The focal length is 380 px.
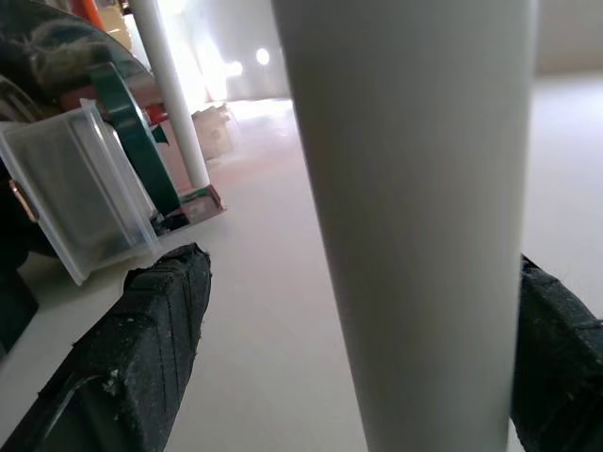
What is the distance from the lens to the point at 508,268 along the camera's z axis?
0.205 ft

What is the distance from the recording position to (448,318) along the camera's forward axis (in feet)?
0.20

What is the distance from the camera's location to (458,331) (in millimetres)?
63

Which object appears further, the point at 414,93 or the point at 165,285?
the point at 165,285

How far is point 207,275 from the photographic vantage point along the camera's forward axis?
4.01 inches

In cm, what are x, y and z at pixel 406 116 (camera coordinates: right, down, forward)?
(1.5, -1.5, 5.3)

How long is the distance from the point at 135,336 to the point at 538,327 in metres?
0.07

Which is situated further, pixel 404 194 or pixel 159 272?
pixel 159 272

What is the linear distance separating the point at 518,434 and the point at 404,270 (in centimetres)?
4.3

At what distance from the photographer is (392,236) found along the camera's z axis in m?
0.06

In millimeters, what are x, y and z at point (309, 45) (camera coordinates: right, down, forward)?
(1, -25, 54)

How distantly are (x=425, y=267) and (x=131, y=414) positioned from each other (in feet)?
0.17

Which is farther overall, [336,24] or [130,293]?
[130,293]

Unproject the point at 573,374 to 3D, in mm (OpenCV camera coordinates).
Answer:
(44, 25, 61)

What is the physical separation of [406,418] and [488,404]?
0.02 m

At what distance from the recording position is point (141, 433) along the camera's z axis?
2.52 inches

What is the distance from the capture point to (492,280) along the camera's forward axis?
61mm

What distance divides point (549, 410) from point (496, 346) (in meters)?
0.01

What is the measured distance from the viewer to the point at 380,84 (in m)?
0.05

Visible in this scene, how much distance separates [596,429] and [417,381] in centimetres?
2.7

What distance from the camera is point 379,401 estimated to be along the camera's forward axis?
2.93 inches
